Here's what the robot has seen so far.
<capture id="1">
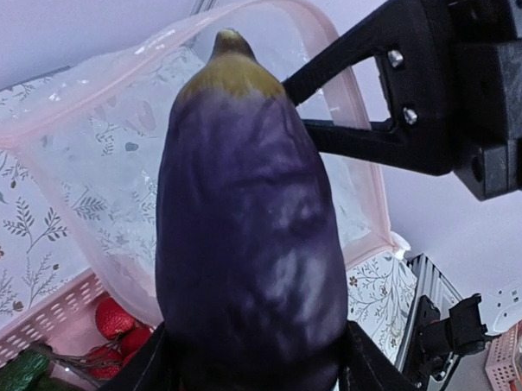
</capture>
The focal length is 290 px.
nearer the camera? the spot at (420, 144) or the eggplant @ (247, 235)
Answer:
The eggplant @ (247, 235).
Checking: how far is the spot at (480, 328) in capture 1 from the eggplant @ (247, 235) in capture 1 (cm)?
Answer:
Roughly 44 cm.
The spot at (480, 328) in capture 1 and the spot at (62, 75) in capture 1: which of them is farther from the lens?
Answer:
The spot at (62, 75) in capture 1.
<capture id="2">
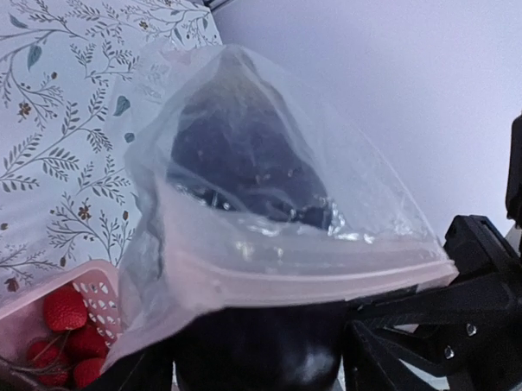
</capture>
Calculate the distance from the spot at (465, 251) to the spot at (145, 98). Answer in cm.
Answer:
Roughly 36 cm.
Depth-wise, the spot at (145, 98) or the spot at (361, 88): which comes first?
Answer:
The spot at (145, 98).
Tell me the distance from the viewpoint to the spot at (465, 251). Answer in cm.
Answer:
Roughly 12 cm.
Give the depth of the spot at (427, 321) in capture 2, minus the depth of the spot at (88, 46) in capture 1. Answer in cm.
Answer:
-30 cm.
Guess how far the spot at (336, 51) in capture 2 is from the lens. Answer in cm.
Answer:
Roughly 48 cm.
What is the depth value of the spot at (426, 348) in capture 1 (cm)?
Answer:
Roughly 40 cm.
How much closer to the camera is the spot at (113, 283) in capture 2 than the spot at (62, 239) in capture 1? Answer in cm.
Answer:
9 cm.
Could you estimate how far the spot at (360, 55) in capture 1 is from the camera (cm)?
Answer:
Roughly 9 cm.
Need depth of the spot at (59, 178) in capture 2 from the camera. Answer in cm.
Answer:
Roughly 22 cm.
